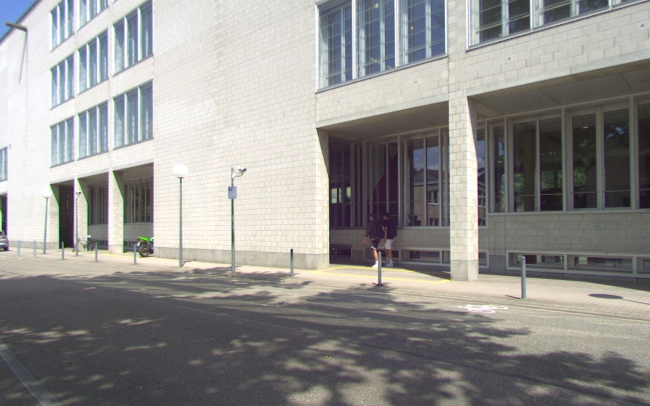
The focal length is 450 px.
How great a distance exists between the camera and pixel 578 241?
40.2 ft

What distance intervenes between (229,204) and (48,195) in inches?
651

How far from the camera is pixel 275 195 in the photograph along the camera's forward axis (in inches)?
654

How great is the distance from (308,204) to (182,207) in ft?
26.8

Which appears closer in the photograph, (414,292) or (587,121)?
(414,292)

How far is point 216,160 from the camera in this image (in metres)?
19.3

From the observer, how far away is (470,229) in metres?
11.6

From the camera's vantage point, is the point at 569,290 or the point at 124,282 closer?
the point at 569,290

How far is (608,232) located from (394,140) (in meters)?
7.64

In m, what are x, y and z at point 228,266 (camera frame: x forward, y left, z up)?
(18.01, 3.87, -2.50)

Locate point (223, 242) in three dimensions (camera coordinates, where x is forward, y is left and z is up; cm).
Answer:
(1867, 420, -160)

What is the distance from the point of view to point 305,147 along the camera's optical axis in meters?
15.7

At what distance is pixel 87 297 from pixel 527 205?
14.0m

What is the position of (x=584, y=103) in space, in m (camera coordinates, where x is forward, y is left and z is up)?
(12.29, -7.07, 2.62)

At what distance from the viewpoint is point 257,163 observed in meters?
17.4

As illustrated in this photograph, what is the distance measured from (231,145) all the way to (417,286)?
34.8 ft

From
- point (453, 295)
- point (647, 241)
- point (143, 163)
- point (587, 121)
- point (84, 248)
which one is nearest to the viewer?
point (453, 295)

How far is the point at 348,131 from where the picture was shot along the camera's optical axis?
51.3 feet

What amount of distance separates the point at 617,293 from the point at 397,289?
4.66 m

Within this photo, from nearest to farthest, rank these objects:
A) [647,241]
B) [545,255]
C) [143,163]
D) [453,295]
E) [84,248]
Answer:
[453,295] → [647,241] → [545,255] → [143,163] → [84,248]

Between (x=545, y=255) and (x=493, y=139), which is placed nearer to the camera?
(x=545, y=255)

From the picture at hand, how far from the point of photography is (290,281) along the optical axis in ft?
42.3

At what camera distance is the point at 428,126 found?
599 inches
